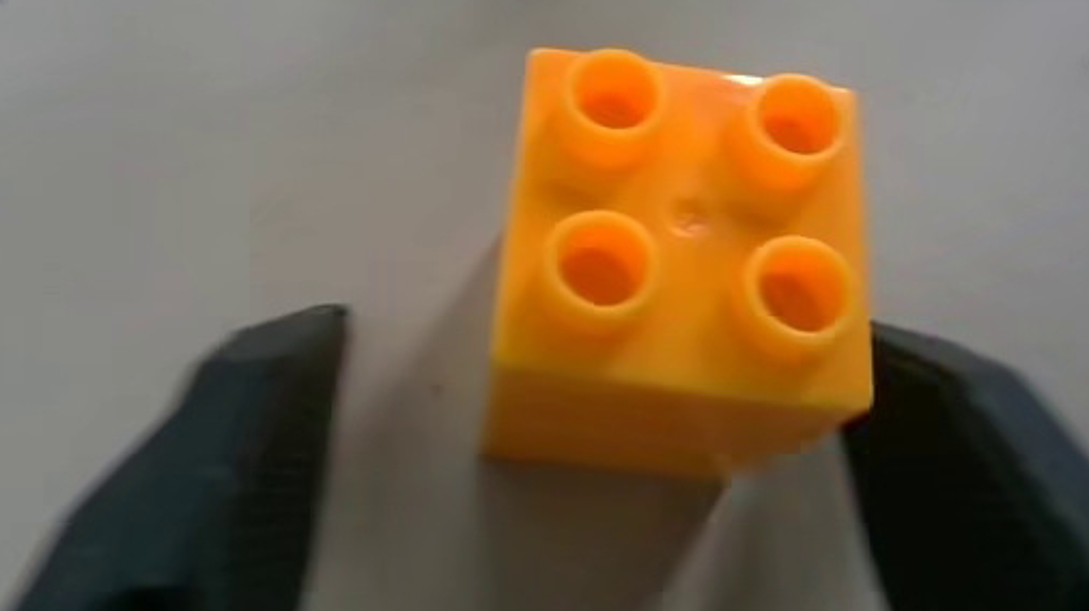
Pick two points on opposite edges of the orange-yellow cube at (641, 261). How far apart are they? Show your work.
True span ≈ 3.1 cm
Edges: (505, 248), (865, 283)
Apparent span = √((865 − 505)² + (283 − 248)²) = 362 px
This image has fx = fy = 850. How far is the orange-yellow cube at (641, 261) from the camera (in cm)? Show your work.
Depth = focal length × true span / apparent span = 850 × 3.1 / 362 = 7.3 cm
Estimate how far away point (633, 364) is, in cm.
7.2
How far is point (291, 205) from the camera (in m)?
0.11
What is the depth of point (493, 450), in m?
0.10
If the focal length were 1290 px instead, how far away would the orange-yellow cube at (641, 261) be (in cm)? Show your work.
Depth = focal length × true span / apparent span = 1290 × 3.1 / 362 = 11.0 cm
